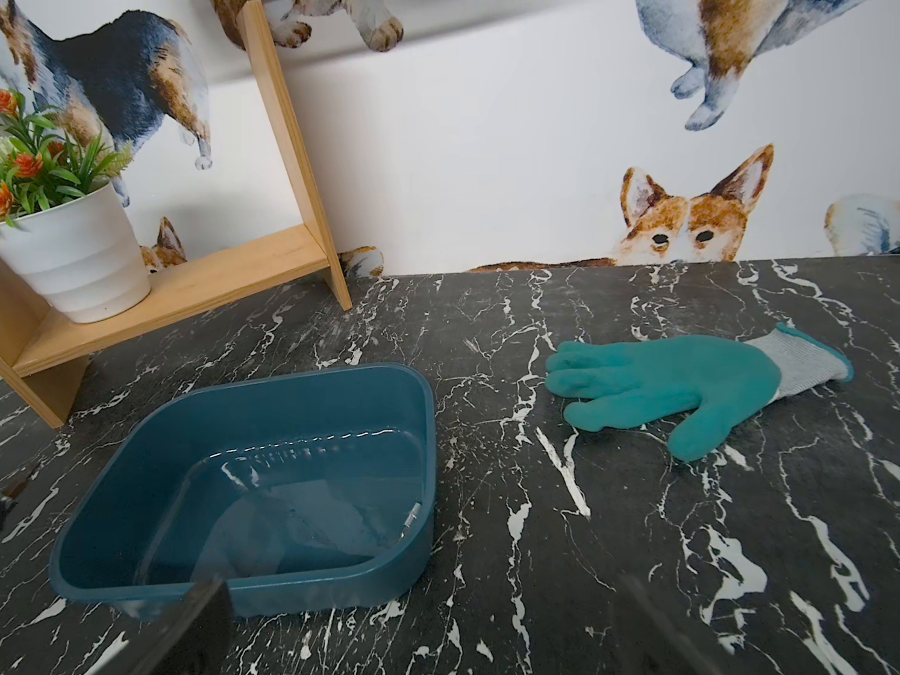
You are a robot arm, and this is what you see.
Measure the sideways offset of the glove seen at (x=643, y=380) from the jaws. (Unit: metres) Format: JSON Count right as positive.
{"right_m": 0.180}
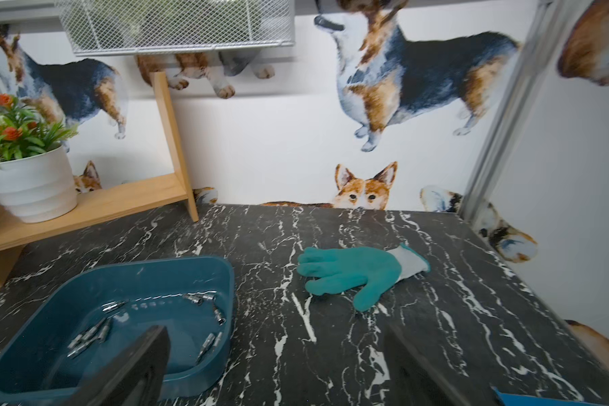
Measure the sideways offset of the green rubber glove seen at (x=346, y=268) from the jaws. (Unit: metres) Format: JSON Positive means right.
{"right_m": 0.116}
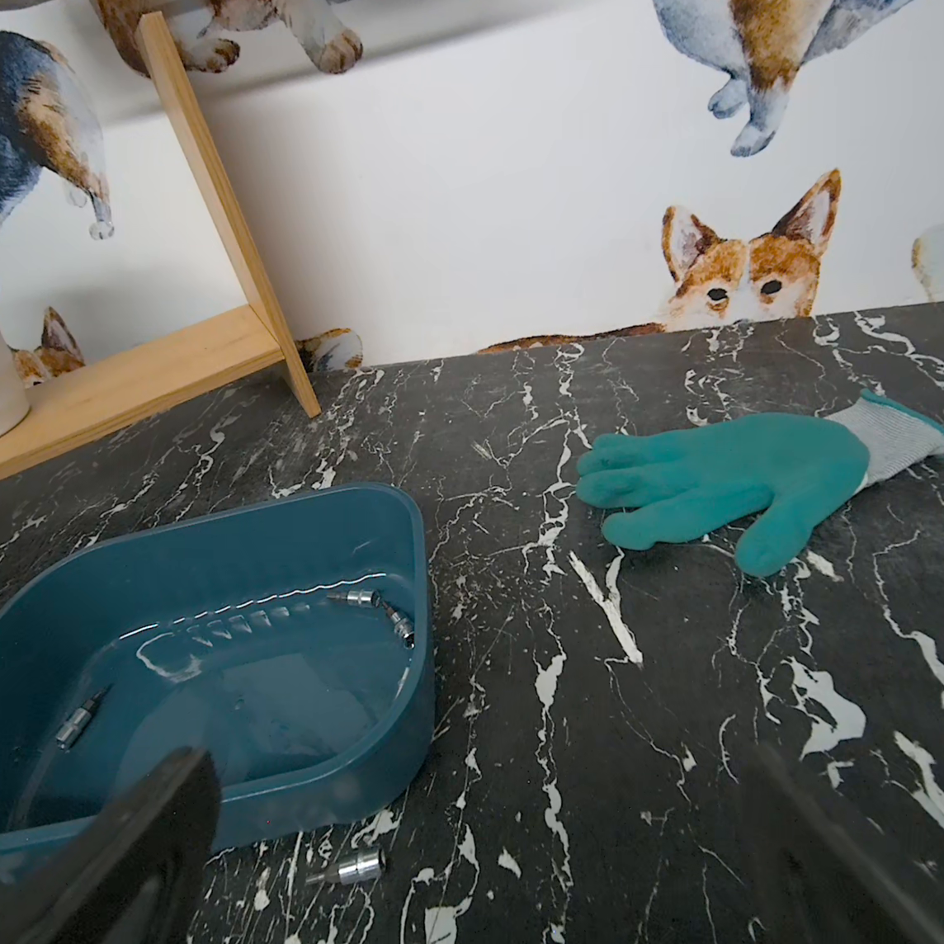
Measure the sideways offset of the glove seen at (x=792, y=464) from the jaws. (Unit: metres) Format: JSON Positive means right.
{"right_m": 0.190}
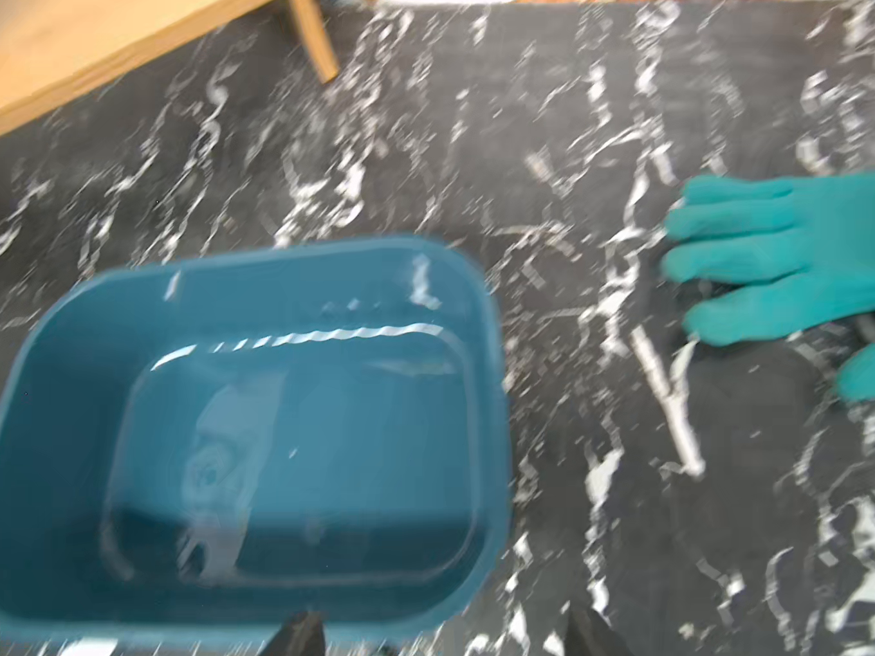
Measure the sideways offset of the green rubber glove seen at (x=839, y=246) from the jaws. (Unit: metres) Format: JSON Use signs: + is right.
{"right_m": 0.204}
